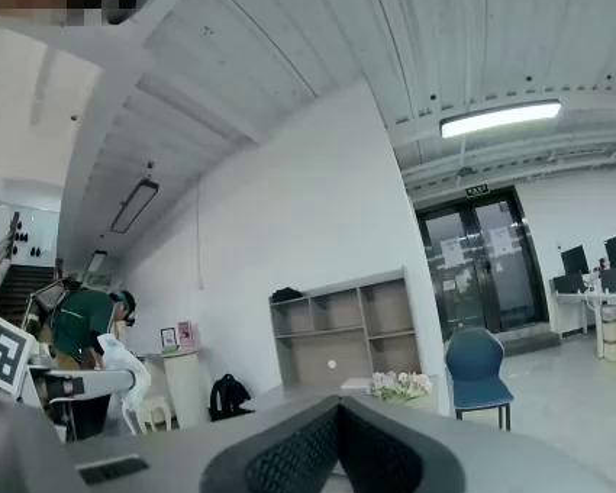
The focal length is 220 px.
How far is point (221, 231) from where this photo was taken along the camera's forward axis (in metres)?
1.998

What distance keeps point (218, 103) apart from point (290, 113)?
627mm

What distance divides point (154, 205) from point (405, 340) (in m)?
3.349

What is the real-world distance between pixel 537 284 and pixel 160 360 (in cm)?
496.2

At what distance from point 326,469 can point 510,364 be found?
3.571 m

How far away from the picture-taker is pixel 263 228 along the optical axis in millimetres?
1700

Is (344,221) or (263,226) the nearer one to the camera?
(344,221)

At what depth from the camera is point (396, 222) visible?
3.828 feet

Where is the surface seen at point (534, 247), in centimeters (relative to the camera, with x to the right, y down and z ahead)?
(344.2, -15.1, 232.3)

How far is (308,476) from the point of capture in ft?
0.192

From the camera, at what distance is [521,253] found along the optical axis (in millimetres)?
2545

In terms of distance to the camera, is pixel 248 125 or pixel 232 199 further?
pixel 232 199

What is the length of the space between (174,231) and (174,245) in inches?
7.59

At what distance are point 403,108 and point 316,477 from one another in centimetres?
246.3

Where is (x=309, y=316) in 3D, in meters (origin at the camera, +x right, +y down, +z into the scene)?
(0.003, 0.450, 1.345)

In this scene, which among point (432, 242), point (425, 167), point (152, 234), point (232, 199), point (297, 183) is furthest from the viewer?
point (432, 242)

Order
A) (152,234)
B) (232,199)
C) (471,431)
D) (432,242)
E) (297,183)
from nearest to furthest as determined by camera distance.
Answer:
(471,431)
(297,183)
(232,199)
(152,234)
(432,242)

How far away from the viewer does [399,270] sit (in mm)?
1086

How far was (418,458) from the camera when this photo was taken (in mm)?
40

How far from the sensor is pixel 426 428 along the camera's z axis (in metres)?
0.053

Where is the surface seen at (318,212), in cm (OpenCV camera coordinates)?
(6.5, -22.7, 145.3)

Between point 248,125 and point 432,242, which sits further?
point 432,242

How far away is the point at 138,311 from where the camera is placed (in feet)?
9.830
